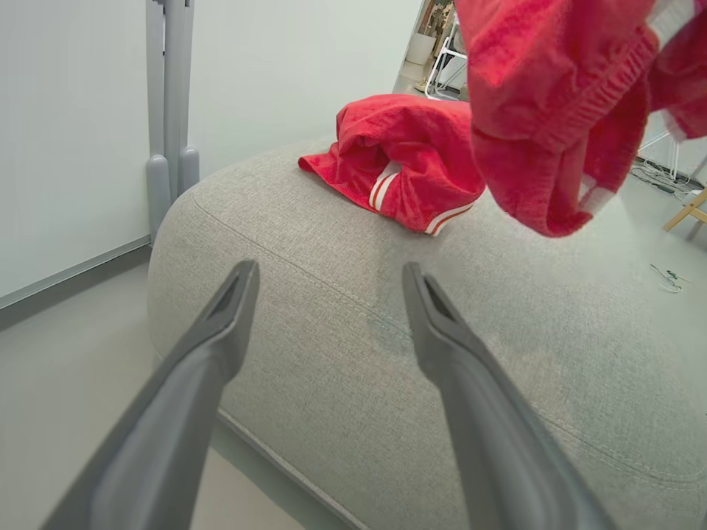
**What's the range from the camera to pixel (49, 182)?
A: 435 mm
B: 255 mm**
A

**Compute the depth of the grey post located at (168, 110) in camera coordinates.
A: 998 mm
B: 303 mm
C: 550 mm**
C

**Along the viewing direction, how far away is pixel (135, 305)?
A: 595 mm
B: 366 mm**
A

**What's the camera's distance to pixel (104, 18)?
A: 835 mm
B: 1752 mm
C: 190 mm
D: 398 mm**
D

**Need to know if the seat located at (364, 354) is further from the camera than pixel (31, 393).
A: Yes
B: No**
B

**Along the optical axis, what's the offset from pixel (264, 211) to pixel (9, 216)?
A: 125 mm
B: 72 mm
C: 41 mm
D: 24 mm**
B

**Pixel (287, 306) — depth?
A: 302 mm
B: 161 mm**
A

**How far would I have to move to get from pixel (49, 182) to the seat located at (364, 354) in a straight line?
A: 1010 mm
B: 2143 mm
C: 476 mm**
C

